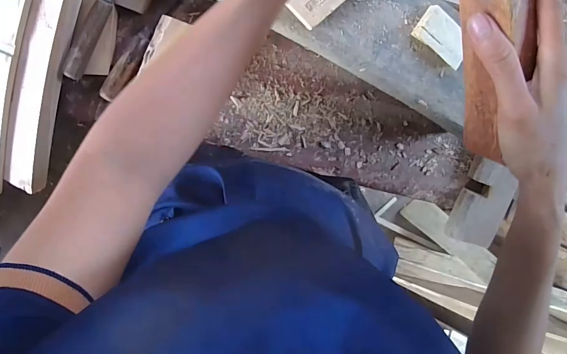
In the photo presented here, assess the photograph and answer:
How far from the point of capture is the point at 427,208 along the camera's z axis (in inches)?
53.11

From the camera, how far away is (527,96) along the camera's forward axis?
18.8 cm

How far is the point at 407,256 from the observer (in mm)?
1248

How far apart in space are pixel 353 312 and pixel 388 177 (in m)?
0.511

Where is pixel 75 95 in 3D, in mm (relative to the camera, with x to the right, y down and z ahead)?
(-342, -134, 564)

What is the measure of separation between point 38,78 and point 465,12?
0.554 meters

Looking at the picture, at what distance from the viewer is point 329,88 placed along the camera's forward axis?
24.01 inches

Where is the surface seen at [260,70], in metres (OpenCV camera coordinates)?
(-0.035, -0.166, 0.590)

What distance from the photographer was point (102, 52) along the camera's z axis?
1.717ft

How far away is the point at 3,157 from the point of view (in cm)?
54.2

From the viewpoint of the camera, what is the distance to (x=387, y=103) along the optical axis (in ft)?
2.039

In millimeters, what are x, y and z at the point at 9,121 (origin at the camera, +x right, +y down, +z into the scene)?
(-452, -88, 518)

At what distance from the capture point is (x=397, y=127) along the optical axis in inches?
25.26

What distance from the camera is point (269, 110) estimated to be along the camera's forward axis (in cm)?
61.0
